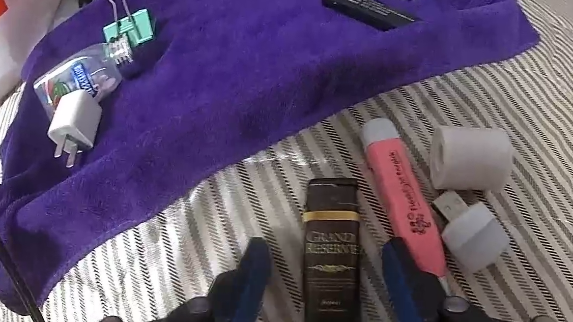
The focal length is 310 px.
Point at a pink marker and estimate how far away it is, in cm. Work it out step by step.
Pixel: (388, 160)
Opposite edges: (386, 213), (423, 198)
Size in the image = sqrt((423 - 386)^2 + (213 - 198)^2) = 40 px
True size: about 1.7 cm
Depth = focal length * true size / size in the image = 310 * 1.7 / 40 = 13.2 cm
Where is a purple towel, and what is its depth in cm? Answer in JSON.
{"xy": [253, 61], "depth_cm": 17.9}
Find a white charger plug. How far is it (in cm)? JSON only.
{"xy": [75, 123], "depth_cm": 13.6}
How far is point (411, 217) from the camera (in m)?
0.121
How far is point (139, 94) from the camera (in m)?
0.172
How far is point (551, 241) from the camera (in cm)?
12.0
